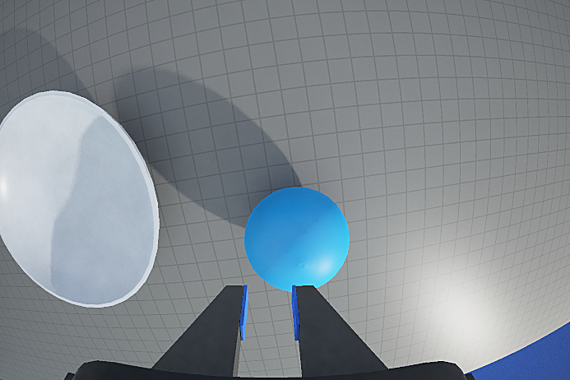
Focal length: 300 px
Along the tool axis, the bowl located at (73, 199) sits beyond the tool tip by 10.8 cm.
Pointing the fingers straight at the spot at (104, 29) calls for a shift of 12.5 cm to the left and 12.9 cm up.
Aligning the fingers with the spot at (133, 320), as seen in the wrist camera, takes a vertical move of 12.8 cm down.
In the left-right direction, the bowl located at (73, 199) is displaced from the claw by 16.3 cm to the left.
